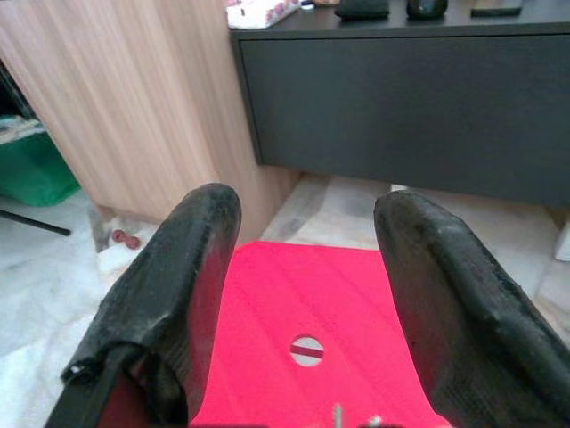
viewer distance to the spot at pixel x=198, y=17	65.2 cm
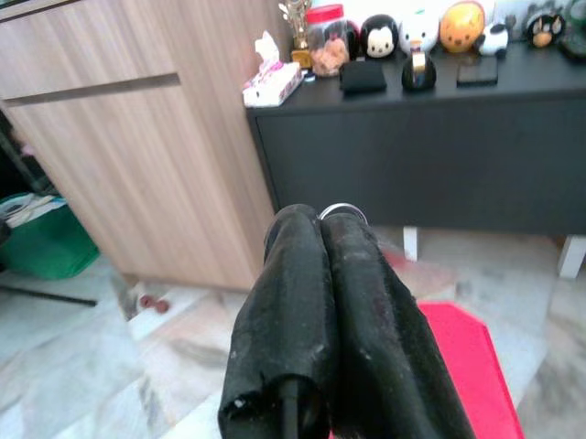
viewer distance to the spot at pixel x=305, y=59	97.5 cm
